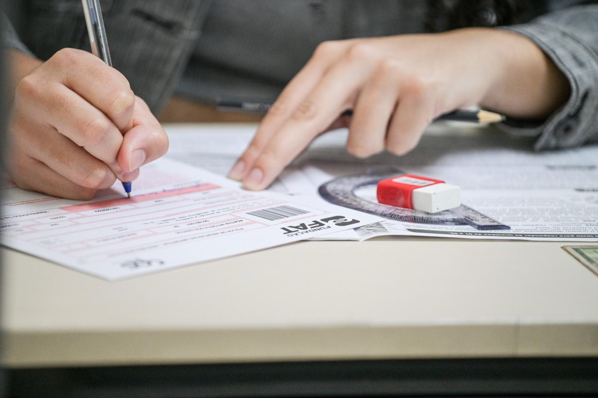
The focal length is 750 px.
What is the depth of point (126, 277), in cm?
29.7
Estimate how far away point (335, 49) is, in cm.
47.5
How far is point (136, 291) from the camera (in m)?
0.288
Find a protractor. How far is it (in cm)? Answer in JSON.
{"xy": [368, 203], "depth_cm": 38.5}
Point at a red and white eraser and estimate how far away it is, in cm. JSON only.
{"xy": [418, 193], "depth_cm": 36.9}
